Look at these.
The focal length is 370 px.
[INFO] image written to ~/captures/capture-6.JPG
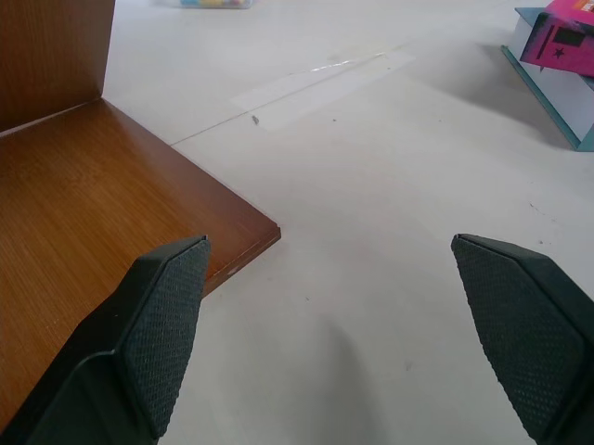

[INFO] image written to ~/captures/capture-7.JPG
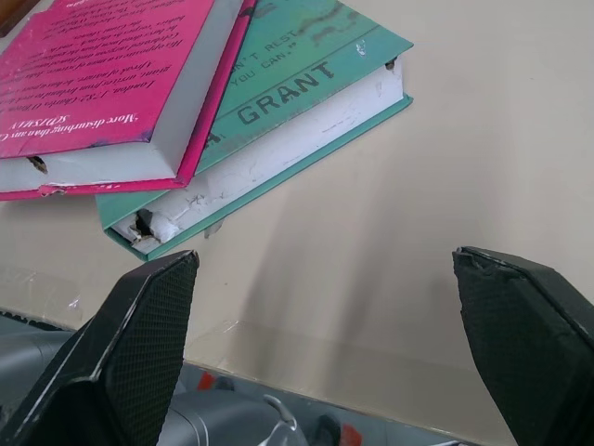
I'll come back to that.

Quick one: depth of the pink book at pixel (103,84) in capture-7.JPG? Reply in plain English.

Roughly 17.2 cm from the viewpoint.

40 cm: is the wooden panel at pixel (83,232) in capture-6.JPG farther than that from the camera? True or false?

False

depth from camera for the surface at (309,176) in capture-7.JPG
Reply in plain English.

Approximately 17.9 cm.

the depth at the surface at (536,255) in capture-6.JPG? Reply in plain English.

It's 7.7 cm away.

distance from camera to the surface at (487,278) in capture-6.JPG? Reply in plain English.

It's about 8.5 cm away.

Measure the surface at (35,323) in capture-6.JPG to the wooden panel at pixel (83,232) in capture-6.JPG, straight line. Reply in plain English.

~4.7 cm

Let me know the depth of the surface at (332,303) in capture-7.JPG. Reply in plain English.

That's 14.1 cm.

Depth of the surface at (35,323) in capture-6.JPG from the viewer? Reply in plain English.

It's about 14.1 cm away.

